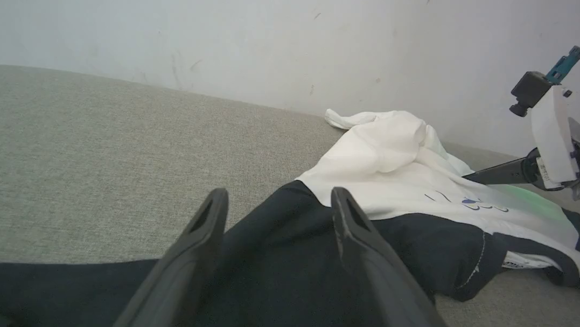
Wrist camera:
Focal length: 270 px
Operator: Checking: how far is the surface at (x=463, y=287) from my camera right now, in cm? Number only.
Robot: 18.1
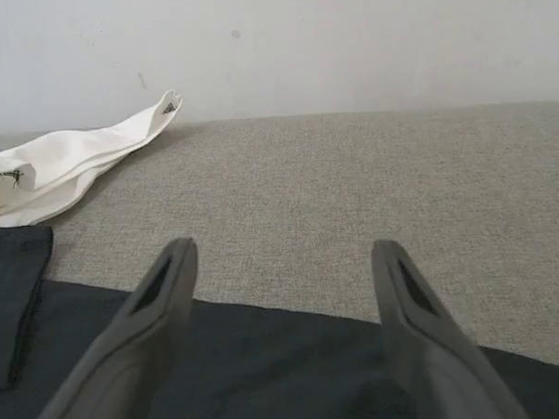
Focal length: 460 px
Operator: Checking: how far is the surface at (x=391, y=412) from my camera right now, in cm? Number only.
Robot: 17.7
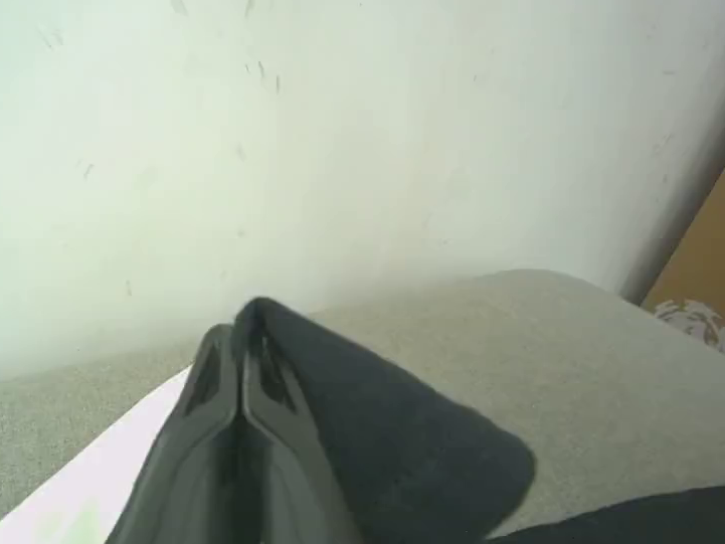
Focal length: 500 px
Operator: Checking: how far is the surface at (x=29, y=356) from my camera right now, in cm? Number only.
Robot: 43.5
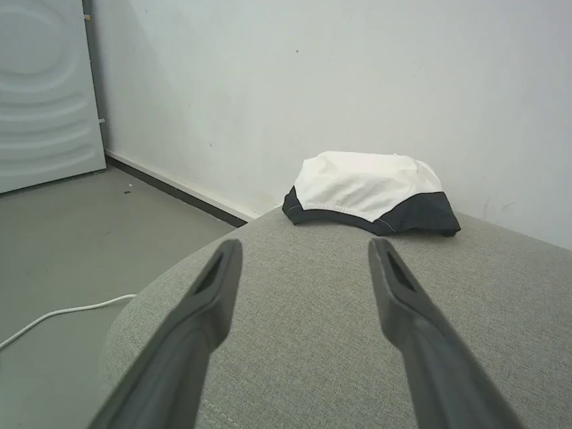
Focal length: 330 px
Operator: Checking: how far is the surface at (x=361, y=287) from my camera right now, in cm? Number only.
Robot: 34.5
